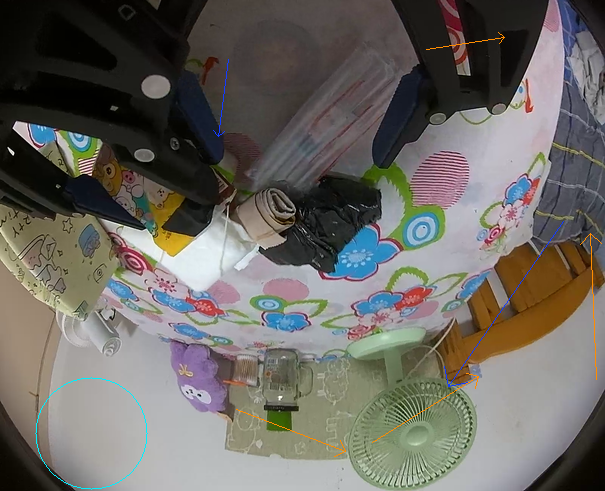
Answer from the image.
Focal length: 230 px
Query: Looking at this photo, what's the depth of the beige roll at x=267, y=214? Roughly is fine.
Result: From the viewpoint of this photo, the beige roll at x=267, y=214 is 13 centimetres away.
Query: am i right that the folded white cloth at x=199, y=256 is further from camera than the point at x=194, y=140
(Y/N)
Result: Y.
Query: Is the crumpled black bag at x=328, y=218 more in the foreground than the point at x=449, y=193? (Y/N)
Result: Y.
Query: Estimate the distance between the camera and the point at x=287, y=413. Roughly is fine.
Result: Seen from the camera, the point at x=287, y=413 lies at a depth of 35 centimetres.
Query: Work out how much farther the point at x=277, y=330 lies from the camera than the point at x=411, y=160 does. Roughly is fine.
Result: From the camera, the point at x=277, y=330 is more distant than the point at x=411, y=160 by 22 centimetres.
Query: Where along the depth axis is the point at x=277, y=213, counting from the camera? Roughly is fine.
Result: The camera sees the point at x=277, y=213 at a depth of 13 centimetres.
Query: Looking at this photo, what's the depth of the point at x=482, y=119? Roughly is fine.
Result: The range from the camera to the point at x=482, y=119 is 11 centimetres.
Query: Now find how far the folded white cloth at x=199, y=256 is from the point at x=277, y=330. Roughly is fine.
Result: The segment joining the point at x=277, y=330 and the folded white cloth at x=199, y=256 has a length of 27 centimetres.
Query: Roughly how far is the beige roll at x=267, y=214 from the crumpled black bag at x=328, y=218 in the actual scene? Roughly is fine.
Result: The direct distance between the beige roll at x=267, y=214 and the crumpled black bag at x=328, y=218 works out to 4 centimetres.
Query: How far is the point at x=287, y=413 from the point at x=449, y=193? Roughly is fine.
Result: The direct distance between the point at x=287, y=413 and the point at x=449, y=193 works out to 47 centimetres.
